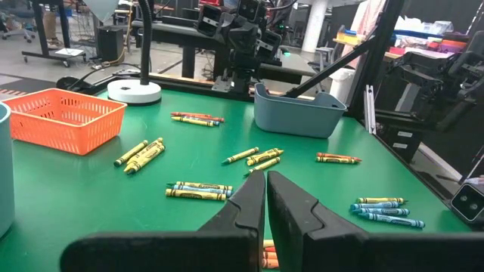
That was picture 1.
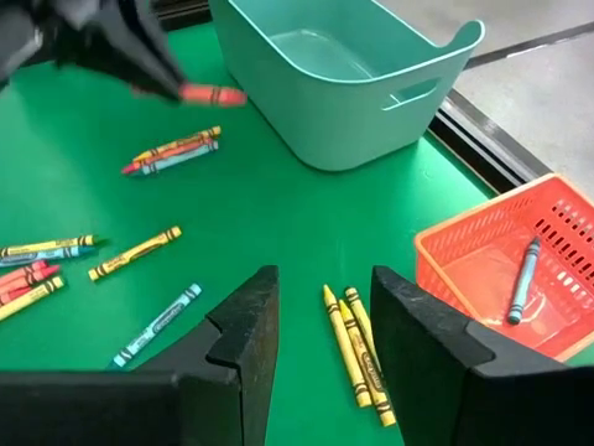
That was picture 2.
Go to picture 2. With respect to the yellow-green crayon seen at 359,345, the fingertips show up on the left side of the frame.
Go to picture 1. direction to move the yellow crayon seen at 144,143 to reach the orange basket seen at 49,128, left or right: left
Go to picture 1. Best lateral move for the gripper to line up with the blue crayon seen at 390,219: right.
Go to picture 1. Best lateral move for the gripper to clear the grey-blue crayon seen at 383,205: left.
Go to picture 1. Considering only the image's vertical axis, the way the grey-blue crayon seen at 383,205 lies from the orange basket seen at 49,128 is down.
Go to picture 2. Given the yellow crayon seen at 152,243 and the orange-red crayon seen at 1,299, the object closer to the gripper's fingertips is the yellow crayon.
